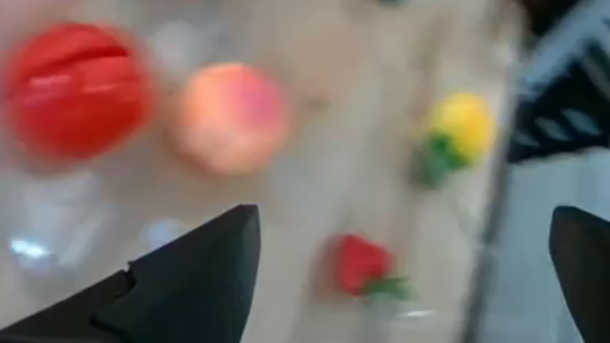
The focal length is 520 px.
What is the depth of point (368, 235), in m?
0.336
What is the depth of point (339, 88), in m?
0.345
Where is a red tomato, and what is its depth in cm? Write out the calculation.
Pixel: (74, 86)
Edge pixels: (43, 32), (100, 152)
Span in the image = √((100 - 43)² + (152 - 32)²) = 133 px
True span ≈ 4.8 cm
Distance from the camera = focal length · true span / span in the image = 520 · 4.8 / 133 = 18.8 cm
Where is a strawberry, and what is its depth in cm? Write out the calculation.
Pixel: (364, 268)
Edge pixels: (371, 294), (374, 243)
Span in the image = √((374 - 371)² + (294 - 243)²) = 51 px
True span ≈ 2.9 cm
Distance from the camera = focal length · true span / span in the image = 520 · 2.9 / 51 = 29.6 cm
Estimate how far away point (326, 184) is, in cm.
32.0
